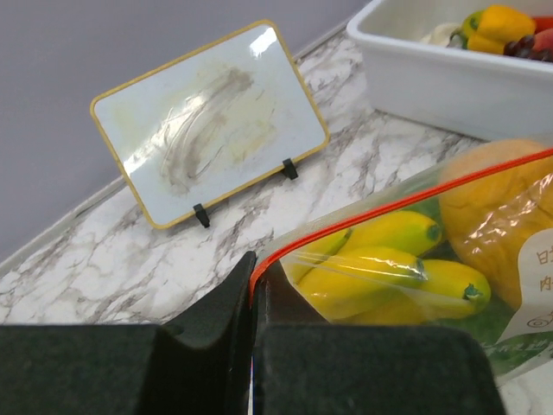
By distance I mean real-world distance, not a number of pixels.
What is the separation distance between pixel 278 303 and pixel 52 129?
62.1 centimetres

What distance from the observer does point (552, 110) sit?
0.43 metres

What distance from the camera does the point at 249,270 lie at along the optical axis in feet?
0.39

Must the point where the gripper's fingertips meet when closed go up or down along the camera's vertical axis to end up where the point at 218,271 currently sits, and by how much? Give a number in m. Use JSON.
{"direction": "down", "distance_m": 0.066}

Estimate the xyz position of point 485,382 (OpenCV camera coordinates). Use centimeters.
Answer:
(1.8, 1.5, 3.2)

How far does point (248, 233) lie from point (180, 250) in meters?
0.10

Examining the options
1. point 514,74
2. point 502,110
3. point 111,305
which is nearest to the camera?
point 514,74

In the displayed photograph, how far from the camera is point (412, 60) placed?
496 mm

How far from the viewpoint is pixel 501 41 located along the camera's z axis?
0.56 m

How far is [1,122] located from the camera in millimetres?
532

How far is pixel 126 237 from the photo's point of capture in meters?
0.58

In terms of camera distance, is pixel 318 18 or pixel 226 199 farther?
pixel 318 18

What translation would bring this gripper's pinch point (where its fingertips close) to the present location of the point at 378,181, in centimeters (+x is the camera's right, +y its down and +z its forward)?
(15.3, -5.7, 38.8)

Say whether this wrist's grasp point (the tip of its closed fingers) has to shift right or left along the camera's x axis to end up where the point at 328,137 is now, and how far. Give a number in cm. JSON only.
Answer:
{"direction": "right", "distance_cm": 8.7}

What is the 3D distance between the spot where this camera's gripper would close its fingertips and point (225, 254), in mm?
378

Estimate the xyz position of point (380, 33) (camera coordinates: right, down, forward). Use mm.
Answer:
(164, -275, 591)

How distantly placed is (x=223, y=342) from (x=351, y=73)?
0.73 meters

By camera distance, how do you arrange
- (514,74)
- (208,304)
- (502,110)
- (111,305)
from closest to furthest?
(208,304)
(514,74)
(502,110)
(111,305)

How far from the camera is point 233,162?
554 mm

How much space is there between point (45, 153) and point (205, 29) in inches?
13.41

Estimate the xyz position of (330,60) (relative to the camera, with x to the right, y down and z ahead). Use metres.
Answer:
(0.110, -0.301, 0.767)

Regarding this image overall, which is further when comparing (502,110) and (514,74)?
(502,110)

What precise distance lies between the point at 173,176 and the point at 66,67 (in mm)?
229

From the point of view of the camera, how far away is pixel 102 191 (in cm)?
66.9

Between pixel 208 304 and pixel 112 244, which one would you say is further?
pixel 112 244

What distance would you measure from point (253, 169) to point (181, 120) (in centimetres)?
12.6

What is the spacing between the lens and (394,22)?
609 millimetres
